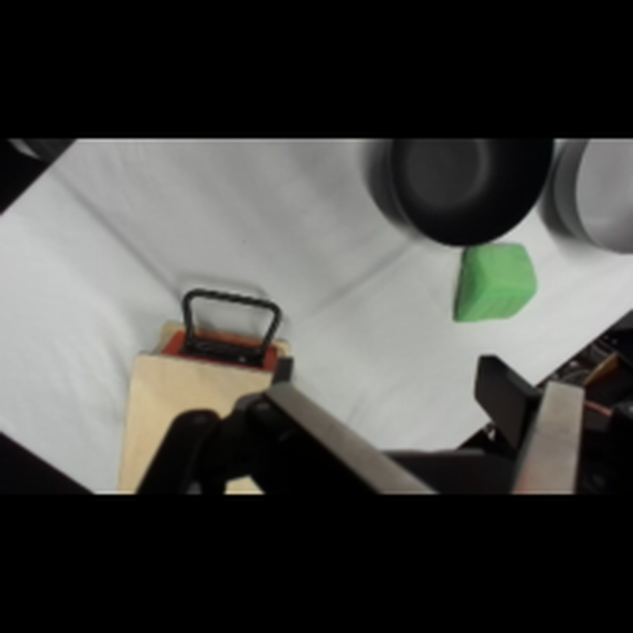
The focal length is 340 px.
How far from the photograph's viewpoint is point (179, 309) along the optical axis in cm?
40.9

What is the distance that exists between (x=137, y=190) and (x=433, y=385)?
44.9 cm

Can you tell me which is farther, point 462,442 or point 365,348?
point 462,442

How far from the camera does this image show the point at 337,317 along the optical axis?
0.443 metres

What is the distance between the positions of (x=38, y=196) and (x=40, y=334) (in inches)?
6.04

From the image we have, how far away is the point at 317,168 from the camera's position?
387 millimetres

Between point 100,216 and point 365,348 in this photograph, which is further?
point 365,348

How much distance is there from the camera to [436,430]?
1.696 ft

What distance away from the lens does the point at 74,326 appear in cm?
39.6

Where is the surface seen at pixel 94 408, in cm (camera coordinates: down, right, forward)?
(11.0, -27.9, 42.8)

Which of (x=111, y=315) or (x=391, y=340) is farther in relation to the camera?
(x=391, y=340)

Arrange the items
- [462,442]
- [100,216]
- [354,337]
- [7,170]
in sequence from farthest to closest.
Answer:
[7,170] → [462,442] → [354,337] → [100,216]

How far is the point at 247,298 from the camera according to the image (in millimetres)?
391

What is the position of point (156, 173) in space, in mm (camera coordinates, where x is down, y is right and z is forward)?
(-157, -171, 364)

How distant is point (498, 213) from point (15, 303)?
1.815 ft

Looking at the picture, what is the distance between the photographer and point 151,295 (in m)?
0.399

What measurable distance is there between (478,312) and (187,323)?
349 mm

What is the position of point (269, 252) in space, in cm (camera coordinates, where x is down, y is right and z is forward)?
(-8.1, -5.7, 40.6)

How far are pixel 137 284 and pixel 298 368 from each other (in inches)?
8.65

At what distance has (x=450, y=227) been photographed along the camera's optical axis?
405 millimetres

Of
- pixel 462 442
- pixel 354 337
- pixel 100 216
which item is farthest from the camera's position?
pixel 462 442

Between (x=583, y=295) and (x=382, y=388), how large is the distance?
31.3cm

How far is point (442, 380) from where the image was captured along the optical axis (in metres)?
0.493
